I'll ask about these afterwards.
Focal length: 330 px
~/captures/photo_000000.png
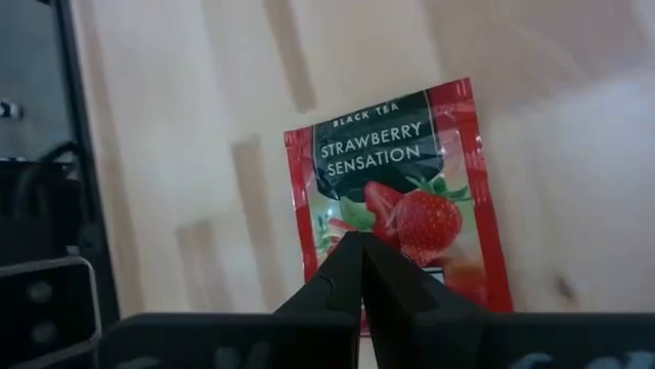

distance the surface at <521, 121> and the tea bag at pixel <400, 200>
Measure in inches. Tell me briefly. Roughly 1.3 inches.
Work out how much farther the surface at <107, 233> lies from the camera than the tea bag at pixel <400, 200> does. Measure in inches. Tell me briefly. It's 2.2 inches farther away.
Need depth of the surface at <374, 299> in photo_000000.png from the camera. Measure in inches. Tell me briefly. Somewhere near 3.3 inches.
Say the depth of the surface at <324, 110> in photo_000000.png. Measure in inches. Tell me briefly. 3.9 inches or so.
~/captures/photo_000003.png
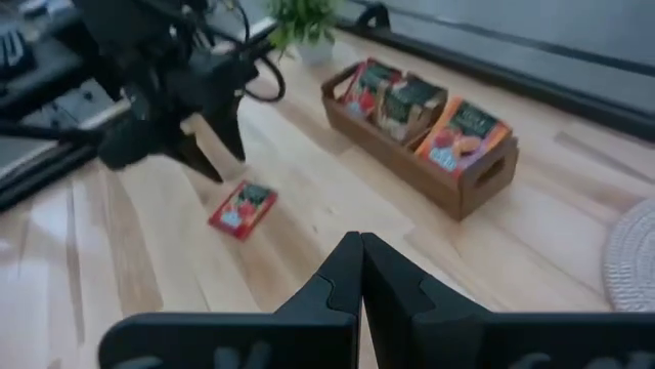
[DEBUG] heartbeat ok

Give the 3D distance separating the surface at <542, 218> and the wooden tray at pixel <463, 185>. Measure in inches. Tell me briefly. They're about 3.4 inches apart.
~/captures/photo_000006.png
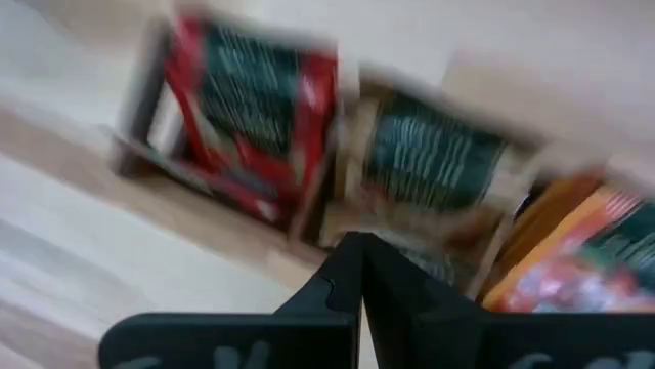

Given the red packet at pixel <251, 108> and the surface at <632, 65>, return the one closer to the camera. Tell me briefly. The red packet at pixel <251, 108> sits closer.
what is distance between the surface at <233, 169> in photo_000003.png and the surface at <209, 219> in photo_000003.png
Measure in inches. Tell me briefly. Approximately 3.5 inches.
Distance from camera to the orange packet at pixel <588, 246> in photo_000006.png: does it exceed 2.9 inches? Yes
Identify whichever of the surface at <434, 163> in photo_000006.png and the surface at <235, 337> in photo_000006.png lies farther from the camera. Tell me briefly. The surface at <434, 163> in photo_000006.png lies farther out.
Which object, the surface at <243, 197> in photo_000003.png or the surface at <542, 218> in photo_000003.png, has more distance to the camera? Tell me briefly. Looks like the surface at <243, 197> in photo_000003.png.
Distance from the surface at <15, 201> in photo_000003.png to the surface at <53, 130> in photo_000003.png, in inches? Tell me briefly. approx 5.9 inches
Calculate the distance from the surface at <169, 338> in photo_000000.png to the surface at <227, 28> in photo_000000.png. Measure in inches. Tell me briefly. About 4.2 inches, straight-line.
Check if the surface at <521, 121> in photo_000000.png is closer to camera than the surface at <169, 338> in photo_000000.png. No
